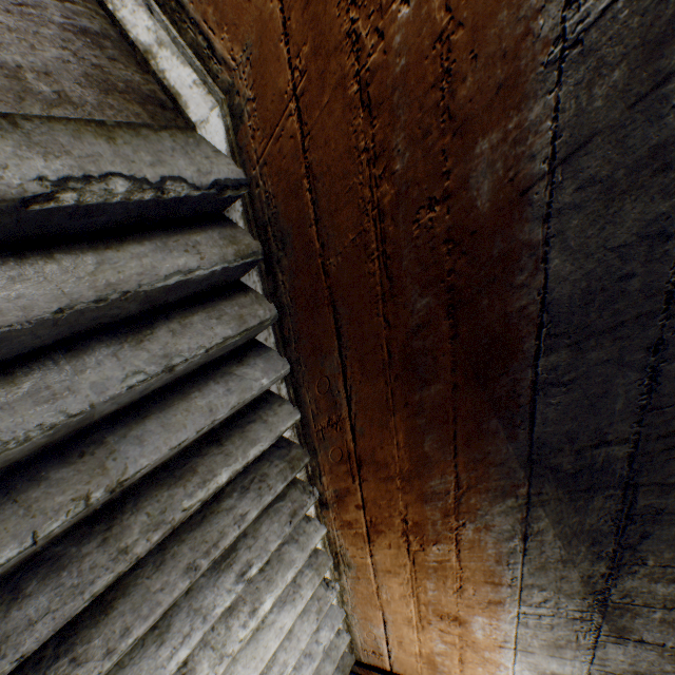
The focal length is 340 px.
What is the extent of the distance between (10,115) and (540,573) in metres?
2.44

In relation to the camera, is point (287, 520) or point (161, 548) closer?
point (161, 548)

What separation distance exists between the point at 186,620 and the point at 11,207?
5.65 feet

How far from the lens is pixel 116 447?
120 cm

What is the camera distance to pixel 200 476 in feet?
4.83

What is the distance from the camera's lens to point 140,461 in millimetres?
1228

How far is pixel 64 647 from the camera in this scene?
1.15 m

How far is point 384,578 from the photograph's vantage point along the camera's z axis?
2100 mm

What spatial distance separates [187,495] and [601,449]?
1.54 m

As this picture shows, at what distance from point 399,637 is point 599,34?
122 inches

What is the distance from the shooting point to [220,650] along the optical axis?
1.66m

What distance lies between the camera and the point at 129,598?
1299 millimetres

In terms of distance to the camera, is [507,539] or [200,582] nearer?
[507,539]

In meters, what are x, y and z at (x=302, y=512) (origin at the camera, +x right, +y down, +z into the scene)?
(-0.21, 1.05, 2.03)

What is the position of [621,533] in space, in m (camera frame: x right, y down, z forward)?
(0.96, 0.66, 1.14)

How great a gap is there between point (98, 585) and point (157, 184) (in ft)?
4.58

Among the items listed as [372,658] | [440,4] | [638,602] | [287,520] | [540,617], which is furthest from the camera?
[372,658]

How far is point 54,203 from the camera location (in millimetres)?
960

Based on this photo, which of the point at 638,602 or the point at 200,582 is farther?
the point at 200,582

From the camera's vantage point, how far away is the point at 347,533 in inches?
84.3

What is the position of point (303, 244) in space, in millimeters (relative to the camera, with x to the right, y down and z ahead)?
(-146, -398, 1439)

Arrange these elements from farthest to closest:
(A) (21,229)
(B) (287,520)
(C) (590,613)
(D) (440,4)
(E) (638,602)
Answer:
(B) (287,520) → (C) (590,613) → (E) (638,602) → (A) (21,229) → (D) (440,4)

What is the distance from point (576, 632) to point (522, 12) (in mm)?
2169
